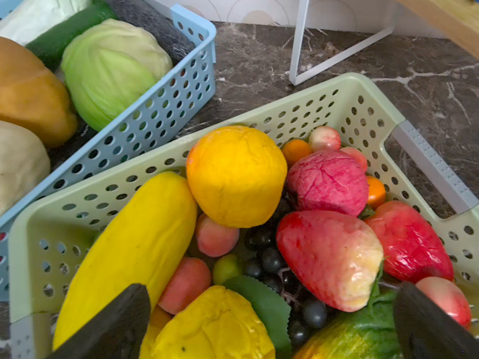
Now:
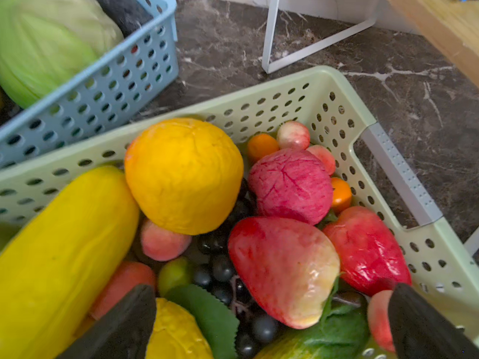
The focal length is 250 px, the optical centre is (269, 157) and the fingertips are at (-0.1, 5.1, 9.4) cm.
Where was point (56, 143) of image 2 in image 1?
[121, 156]
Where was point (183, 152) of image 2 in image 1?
[239, 152]
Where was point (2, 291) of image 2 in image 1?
[100, 274]
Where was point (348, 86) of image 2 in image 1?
[375, 89]
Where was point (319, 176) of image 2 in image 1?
[355, 172]
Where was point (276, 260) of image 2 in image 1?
[324, 247]
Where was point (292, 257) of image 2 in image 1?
[339, 243]
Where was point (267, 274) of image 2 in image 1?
[316, 260]
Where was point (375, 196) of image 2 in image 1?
[409, 190]
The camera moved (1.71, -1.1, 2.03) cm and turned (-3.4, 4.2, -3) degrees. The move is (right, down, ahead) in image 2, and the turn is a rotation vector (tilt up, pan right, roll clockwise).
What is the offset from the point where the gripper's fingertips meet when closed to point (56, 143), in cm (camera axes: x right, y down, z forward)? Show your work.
Same point in image 1: (121, 156)
Lens distortion: small
With the camera's turn undone = (121, 156) rotated by (3.4, -4.2, 3) degrees = (95, 132)
Disparity in x = 95 - 56 = 39 px
Pixels from centre = 95 - 269 = -174 px
Depth = (focal length × move right - pixels from centre × move ahead) / disparity = (250 × 1.71 - (-174) × 2.03) / 39 = (427.5 - (-353.22)) / 39 = 780.72 / 39 = 20.0 cm
Right of the camera = (x - centre x) × depth / focal length = (56 - 269) × 20.0 / 250 = -17.0 cm
Down from the camera = (y - centre y) × depth / focal length = (143 - 157) × 20.0 / 250 = -1.1 cm
Offset = (right, down, depth) - fingertips = (-17.0, -1.1, 20.0) - (-0.1, 5.1, 9.4) = (-16.9, -6.2, 10.6) cm
Is that point where the fingertips would close? no
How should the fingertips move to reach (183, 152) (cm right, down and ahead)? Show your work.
Same point in image 1: (239, 152)
Lens distortion: small
With the camera's turn undone = (239, 152) rotated by (3.4, -4.2, 3) degrees = (221, 135)
Disparity in x = 221 - 183 = 38 px
Pixels from centre = 221 - 269 = -48 px
Depth = (focal length × move right - pixels from centre × move ahead) / disparity = (250 × 1.71 - (-48) × 2.03) / 38 = (427.5 - (-97.44)) / 38 = 524.94 / 38 = 13.8 cm
Right of the camera = (x - centre x) × depth / focal length = (183 - 269) × 13.8 / 250 = -4.7 cm
Down from the camera = (y - centre y) × depth / focal length = (152 - 157) × 13.8 / 250 = -0.3 cm
Offset = (right, down, depth) - fingertips = (-4.7, -0.3, 13.8) - (-0.1, 5.1, 9.4) = (-4.6, -5.4, 4.4) cm
Is that point where the fingertips would close? no
